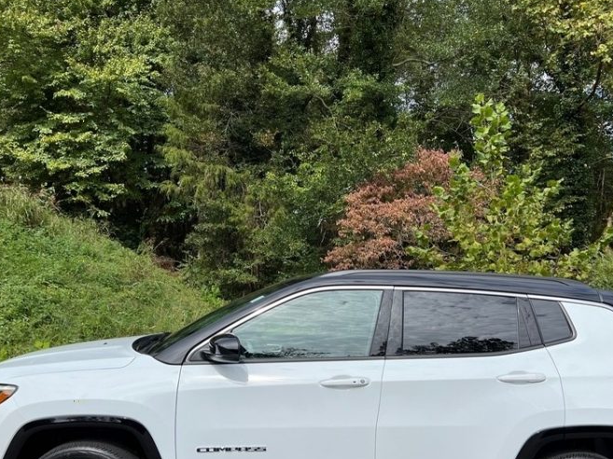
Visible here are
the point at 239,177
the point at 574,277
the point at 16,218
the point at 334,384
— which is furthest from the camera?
the point at 239,177

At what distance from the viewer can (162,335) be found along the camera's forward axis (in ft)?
14.8

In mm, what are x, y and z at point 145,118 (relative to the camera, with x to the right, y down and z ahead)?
(-4555, -3107, 18140)

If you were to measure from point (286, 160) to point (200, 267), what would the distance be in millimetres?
3659

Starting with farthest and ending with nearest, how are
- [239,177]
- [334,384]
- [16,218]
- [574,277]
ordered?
[239,177] → [16,218] → [574,277] → [334,384]

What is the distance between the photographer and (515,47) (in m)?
16.4

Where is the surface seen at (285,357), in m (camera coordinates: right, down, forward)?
(-0.12, 0.75, 3.61)

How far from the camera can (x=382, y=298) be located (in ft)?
12.2

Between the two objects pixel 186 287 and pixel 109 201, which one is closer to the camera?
pixel 186 287

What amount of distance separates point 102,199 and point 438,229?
31.7 feet

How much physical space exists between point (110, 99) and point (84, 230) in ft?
15.6

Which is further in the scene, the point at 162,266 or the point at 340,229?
the point at 162,266

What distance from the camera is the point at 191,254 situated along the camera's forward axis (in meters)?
18.0

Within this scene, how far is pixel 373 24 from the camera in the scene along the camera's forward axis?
53.5 ft

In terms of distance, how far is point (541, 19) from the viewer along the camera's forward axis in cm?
1521

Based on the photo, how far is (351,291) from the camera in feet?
12.3

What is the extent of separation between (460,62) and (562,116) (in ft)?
10.4

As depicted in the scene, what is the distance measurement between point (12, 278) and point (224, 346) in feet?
26.0

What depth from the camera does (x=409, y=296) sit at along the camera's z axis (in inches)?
147

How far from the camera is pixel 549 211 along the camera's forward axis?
50.9 ft

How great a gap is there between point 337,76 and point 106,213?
23.2ft

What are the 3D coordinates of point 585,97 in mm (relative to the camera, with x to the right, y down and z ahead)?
(7420, -3501, 16516)
